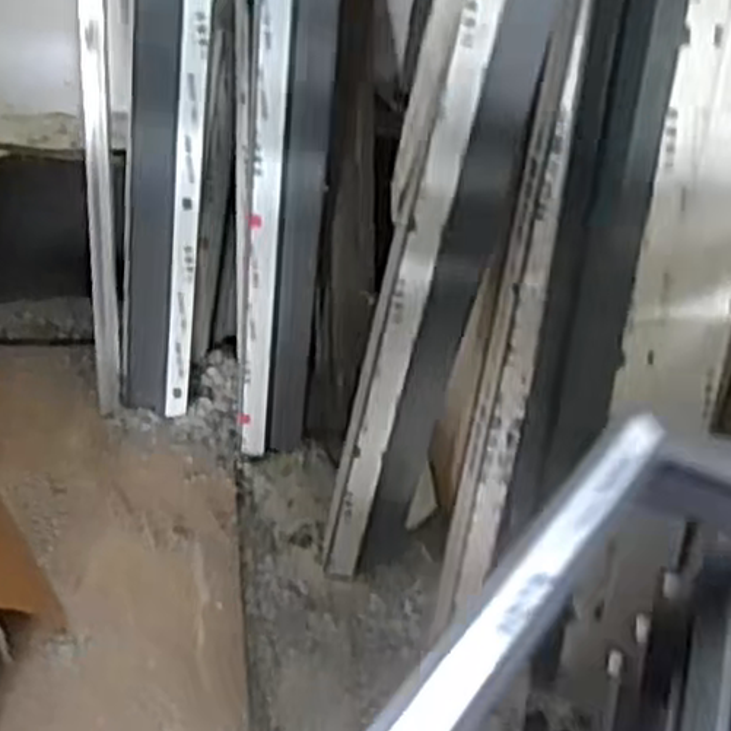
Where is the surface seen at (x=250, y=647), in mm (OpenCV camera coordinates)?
(-159, 372, 1411)

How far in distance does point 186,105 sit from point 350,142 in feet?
0.981

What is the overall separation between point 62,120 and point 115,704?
0.862m

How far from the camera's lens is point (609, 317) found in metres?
1.133

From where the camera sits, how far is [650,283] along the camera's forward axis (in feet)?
3.728

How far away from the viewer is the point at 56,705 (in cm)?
130.9

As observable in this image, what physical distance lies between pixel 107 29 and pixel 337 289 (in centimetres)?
50.0

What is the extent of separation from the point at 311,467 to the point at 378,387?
0.361 metres

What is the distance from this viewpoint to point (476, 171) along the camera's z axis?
3.900 feet

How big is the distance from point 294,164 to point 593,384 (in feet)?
1.539

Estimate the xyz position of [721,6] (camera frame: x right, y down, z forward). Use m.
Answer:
(0.331, -0.341, 1.012)

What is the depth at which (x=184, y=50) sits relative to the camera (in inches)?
49.08

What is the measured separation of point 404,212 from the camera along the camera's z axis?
1.190 meters

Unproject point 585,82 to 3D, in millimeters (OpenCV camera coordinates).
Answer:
(223, -295, 1096)

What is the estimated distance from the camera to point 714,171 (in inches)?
43.19

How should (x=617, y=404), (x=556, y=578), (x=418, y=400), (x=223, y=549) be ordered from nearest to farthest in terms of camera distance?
(x=556, y=578) < (x=617, y=404) < (x=418, y=400) < (x=223, y=549)

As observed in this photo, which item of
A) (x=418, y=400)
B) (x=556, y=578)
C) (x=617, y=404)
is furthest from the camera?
(x=418, y=400)

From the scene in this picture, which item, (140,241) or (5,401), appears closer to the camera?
(140,241)

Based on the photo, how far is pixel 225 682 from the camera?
1380 millimetres

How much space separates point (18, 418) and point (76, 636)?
37.4 cm

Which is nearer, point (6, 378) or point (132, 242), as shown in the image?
point (132, 242)

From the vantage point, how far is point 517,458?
128.7 cm

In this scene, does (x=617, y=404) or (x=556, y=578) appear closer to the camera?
(x=556, y=578)
